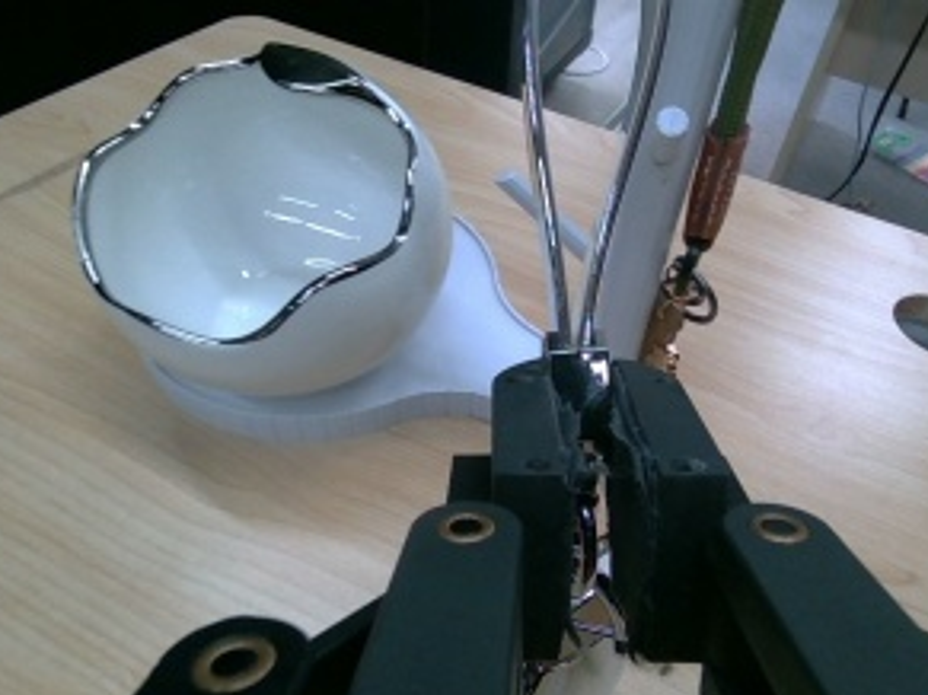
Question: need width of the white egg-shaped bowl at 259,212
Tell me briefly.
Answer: Approximately 124 millimeters.

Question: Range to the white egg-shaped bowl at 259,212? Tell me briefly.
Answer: 300 millimeters, roughly.

